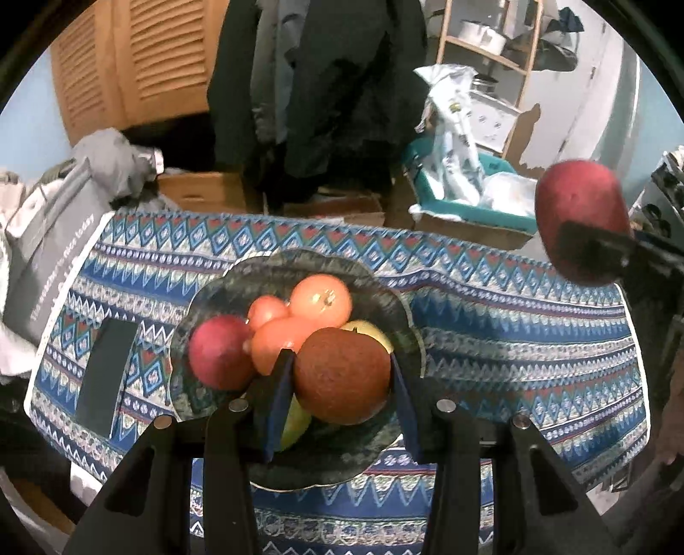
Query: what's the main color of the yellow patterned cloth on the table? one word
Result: Blue
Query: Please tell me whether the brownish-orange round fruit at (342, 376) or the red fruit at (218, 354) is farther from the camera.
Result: red fruit
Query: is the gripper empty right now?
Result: no, it's holding something
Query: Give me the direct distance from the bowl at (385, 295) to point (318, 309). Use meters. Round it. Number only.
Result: 0.07
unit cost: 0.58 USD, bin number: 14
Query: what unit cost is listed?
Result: 0.58 USD
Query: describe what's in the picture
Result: A black gripper holds a round brownish-orange fruit over a dark dish of fruit on a patterned tablecloth, with another gripper holding a red item at right and clothes and shelves behind.
